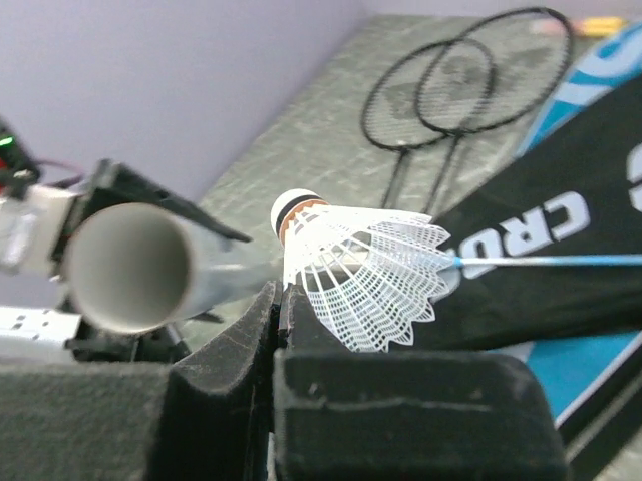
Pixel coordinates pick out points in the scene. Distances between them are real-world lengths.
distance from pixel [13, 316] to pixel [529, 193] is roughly 61.3 centimetres
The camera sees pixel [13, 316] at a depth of 51.1 centimetres.
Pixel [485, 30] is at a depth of 67.7 centimetres.
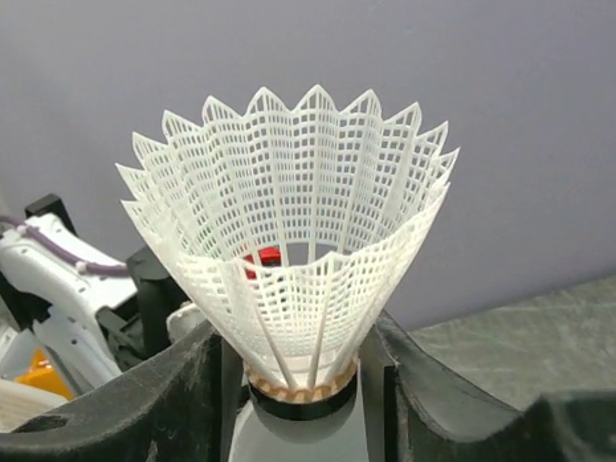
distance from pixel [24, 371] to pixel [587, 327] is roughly 94.8 centimetres
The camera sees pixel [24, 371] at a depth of 105.1 centimetres.
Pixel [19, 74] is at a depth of 70.5 centimetres.
